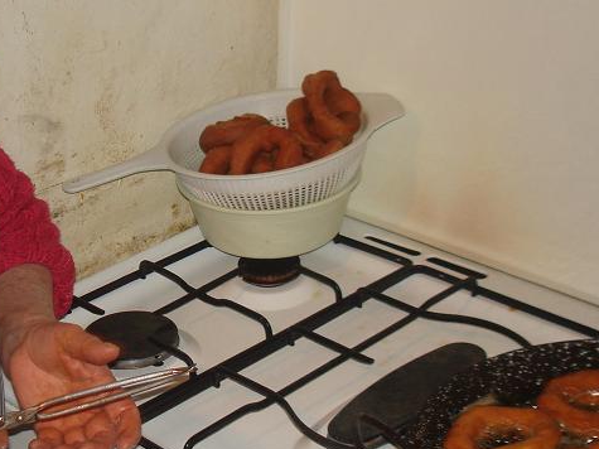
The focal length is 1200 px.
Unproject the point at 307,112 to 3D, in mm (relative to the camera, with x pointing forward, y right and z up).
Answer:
(1365, 8, 127)

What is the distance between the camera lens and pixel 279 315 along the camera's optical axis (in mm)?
1311

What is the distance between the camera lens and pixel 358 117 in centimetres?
135

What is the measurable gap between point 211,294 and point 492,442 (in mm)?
431

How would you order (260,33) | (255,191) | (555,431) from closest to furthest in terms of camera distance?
(555,431), (255,191), (260,33)

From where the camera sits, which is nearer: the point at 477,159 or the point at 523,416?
the point at 523,416

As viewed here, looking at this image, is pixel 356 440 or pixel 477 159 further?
pixel 477 159

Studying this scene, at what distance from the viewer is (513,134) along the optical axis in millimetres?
1346

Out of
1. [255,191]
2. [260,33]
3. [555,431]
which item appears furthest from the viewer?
[260,33]

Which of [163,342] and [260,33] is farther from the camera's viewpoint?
[260,33]

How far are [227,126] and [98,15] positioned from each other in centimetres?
19

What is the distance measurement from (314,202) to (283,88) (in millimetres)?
243

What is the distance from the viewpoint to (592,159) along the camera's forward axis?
50.9 inches

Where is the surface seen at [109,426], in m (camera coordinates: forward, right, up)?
(1.04, -0.17, -0.18)

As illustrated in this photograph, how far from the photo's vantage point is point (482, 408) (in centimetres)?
106

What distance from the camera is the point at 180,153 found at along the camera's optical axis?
138 cm

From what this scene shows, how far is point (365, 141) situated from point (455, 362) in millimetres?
282

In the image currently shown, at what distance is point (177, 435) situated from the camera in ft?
3.65

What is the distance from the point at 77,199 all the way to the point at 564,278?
553 mm

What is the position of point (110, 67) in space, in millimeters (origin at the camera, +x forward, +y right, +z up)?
(1352, -216, 180)

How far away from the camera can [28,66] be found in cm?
126

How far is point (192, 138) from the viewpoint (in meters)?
1.39

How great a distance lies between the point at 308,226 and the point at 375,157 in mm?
207
